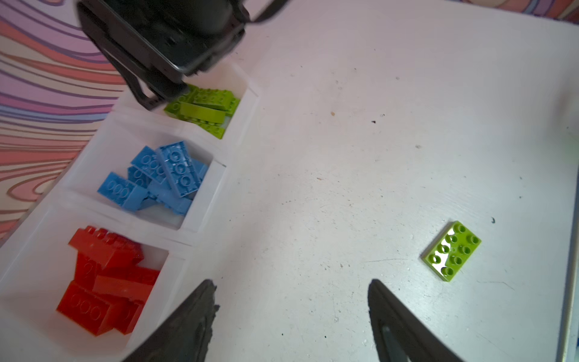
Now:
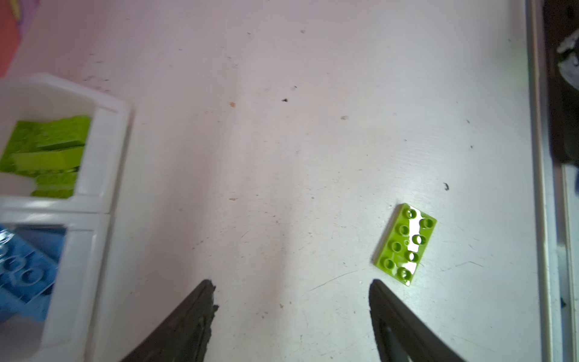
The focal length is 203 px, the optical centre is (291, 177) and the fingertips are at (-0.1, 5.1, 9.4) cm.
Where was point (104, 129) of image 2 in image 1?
[247, 104]
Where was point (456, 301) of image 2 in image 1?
[486, 308]
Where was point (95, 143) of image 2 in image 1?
[241, 111]
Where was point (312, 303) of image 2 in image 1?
[366, 272]
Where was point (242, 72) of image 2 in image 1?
[344, 93]
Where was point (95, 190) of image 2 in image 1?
[233, 141]
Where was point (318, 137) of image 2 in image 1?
[394, 154]
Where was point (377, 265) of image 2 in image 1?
[425, 260]
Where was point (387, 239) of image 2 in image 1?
[437, 243]
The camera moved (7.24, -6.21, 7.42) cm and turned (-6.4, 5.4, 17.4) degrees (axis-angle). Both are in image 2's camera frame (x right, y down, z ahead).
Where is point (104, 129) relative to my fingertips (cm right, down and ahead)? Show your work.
Same point in image 1: (247, 104)
Lens distortion: small
Without the rotation = (247, 104) rotated by (6.4, -5.4, -17.4) degrees = (199, 96)
Parallax in x = 199 - 104 = 95 px
Pixels from centre = 199 - 291 = -92 px
Depth = (focal length * move right - pixels from centre * move ahead) / parallax = (203 * 7.24 - (-92) * 7.42) / 95 = (1469.72 - (-682.64)) / 95 = 2152.36 / 95 = 22.7 cm
Right of the camera ≈ -20.9 cm
Down from the camera ≈ -5.0 cm
From the fingertips = (right, down, depth) - fingertips = (-20.9, -5.0, 22.7) - (-0.1, 5.1, 9.4) = (-20.8, -10.1, 13.3) cm
Would the fingertips close on that exact spot? no
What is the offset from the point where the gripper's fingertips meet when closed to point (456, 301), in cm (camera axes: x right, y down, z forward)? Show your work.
Same point in image 1: (486, 308)
Lens distortion: small
Without the rotation = (486, 308) rotated by (6.4, -5.4, -17.4) degrees = (467, 217)
Parallax in y = 217 - 301 = -84 px
Pixels from centre = 217 - 177 = 40 px
Depth = (focal length * move down - pixels from centre * move ahead) / parallax = (203 * (-6.21) - 40 * 7.42) / (-84) = (-1260.63 - 296.8) / (-84) = -1557.43 / (-84) = 18.5 cm
Right of the camera ≈ 15.1 cm
Down from the camera ≈ 10.6 cm
From the fingertips = (right, down, depth) - fingertips = (15.1, 10.6, 18.5) - (-0.1, 5.1, 9.4) = (15.2, 5.5, 9.1) cm
Would the fingertips close on that exact spot? no
